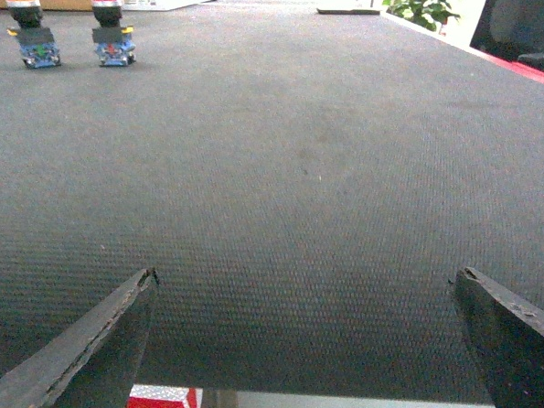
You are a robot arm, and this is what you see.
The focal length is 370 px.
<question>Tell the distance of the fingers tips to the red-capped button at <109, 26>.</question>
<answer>39.5 centimeters.</answer>
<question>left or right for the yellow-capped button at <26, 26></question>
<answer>Left.</answer>
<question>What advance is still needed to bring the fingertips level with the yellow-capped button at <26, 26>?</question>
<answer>33.6 centimeters.</answer>
